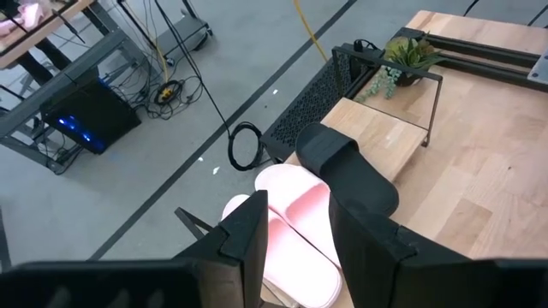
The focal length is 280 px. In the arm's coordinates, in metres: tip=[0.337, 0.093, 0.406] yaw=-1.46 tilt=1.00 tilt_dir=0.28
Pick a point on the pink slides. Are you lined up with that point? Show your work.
Pink slides: pixel (291, 231)
Spot straight below the gripper: below the image
Gap right in the image ≈ -0.076 m
Gap up in the image ≈ 0.121 m
Image right, in the arm's axes = (cos(yaw), sin(yaw)) = (cos(-1.46), sin(-1.46)) = (0.111, -0.994)
Image up, in the arm's axes = (-sin(yaw), cos(yaw)) = (0.994, 0.111)
Move = gap right × image right + gap up × image up = -0.076 × (0.111, -0.994) + 0.121 × (0.994, 0.111) = (0.112, 0.089) m
New position = tip + move = (0.337, 0.093) + (0.112, 0.089) = (0.449, 0.182) m
Length of the move = √(0.112² + 0.089²) = 0.143 m
Lined up (within 0.02 m)? 0.143 ≥ 0.02, so no
